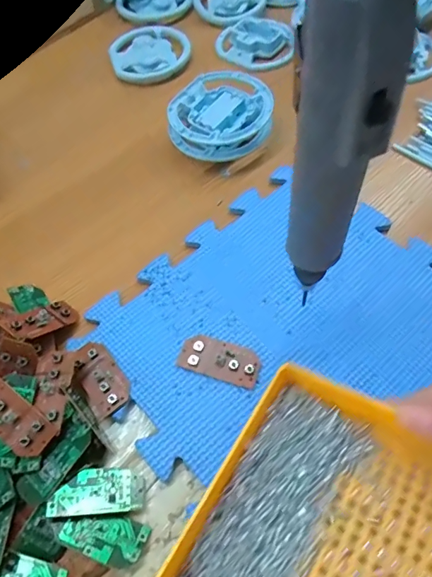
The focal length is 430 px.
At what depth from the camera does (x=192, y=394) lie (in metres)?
0.32

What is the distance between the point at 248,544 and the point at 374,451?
8.4 cm

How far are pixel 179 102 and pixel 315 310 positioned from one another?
0.26 m

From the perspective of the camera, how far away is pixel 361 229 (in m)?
0.38

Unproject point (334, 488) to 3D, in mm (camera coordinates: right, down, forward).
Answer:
(64, 108, 234)

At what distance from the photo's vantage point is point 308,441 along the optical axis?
0.24 metres

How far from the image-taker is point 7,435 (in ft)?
0.96

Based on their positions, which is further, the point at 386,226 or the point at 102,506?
the point at 386,226

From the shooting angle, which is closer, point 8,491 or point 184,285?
point 8,491

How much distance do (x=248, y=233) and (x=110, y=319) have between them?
0.457 ft

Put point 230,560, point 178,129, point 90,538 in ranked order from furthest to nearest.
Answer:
point 178,129 → point 90,538 → point 230,560

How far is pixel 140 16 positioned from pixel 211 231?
380 millimetres

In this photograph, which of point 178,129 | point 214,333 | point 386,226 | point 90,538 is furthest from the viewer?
point 178,129

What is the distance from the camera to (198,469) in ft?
0.95

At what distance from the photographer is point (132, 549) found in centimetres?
27.1

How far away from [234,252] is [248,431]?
0.17 metres

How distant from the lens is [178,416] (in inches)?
12.18

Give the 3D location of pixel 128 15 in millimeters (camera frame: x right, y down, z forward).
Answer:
(-118, -370, 585)

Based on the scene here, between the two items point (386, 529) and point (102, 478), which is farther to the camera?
point (102, 478)

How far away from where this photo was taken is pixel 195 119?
442mm

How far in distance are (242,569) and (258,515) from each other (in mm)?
25

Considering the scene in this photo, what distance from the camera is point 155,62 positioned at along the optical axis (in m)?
0.53

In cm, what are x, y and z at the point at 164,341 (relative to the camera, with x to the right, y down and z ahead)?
(-4.1, 4.2, 34.0)
